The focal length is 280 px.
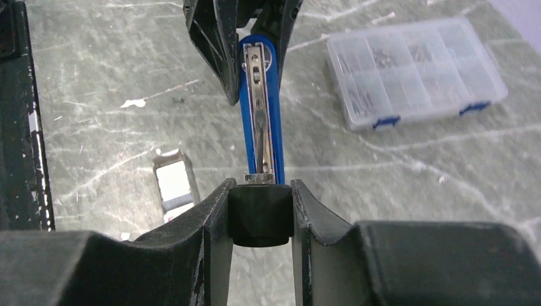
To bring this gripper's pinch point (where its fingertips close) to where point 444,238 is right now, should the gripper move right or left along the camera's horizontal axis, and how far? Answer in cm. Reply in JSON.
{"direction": "right", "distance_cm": 2.6}

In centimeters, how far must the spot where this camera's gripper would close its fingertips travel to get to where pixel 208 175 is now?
20.8

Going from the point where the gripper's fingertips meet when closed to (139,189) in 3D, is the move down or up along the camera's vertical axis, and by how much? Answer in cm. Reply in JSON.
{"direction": "down", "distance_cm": 2.7}

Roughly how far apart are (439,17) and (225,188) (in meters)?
0.48

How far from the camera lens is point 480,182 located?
0.34 m

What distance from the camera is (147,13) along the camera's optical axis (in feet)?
1.44

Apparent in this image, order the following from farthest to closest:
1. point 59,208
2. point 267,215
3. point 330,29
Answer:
1. point 330,29
2. point 59,208
3. point 267,215

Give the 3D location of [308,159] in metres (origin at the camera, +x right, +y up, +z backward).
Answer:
(0.042, -0.010, -0.351)

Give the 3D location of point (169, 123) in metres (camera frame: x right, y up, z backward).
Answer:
(-0.141, 0.037, -0.367)

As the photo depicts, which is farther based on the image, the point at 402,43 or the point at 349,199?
the point at 402,43

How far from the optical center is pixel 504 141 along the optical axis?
1.190ft

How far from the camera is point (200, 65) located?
1.321 ft

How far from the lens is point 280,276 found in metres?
0.30

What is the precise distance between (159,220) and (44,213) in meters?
0.14

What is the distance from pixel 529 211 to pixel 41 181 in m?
0.59

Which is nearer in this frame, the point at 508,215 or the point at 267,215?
the point at 267,215

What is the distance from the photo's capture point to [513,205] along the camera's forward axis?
1.089 feet

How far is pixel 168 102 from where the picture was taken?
379mm

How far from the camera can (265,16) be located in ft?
0.80

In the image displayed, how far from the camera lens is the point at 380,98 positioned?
338 millimetres

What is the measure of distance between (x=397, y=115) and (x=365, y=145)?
0.05 m

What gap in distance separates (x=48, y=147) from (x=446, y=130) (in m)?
0.52

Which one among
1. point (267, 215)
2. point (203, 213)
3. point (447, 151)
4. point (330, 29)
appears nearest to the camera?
point (203, 213)

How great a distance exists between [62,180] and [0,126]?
0.12m

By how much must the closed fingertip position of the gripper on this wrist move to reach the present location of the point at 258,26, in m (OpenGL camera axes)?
(-0.009, 0.132, -0.101)

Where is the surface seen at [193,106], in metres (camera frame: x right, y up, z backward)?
(-0.112, 0.062, -0.377)
